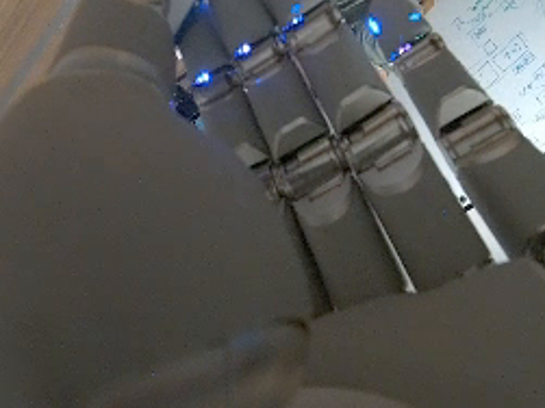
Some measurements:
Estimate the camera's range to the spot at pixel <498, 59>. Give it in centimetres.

198.6 cm

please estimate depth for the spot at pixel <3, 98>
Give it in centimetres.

54.7 cm

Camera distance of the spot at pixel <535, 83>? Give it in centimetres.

196.2 cm

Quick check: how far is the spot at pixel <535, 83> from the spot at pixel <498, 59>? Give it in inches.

6.7 in

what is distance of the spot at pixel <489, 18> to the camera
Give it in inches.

77.3 in

